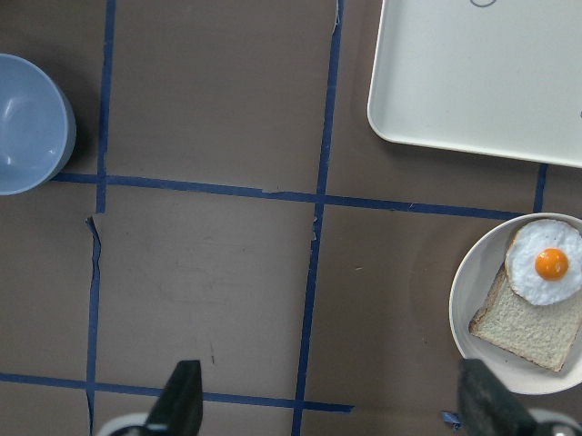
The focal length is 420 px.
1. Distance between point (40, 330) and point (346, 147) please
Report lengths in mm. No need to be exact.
around 402 millimetres
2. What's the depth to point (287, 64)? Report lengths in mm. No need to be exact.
around 451 millimetres
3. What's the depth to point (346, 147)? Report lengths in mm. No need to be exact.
around 460 millimetres
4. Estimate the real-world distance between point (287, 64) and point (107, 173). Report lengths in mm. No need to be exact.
around 229 millimetres
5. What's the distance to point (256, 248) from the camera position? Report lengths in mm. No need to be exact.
around 470 millimetres
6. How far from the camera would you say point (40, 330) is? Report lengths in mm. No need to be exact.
around 478 millimetres
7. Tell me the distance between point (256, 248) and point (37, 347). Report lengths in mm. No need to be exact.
around 276 millimetres
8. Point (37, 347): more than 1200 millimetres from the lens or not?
no
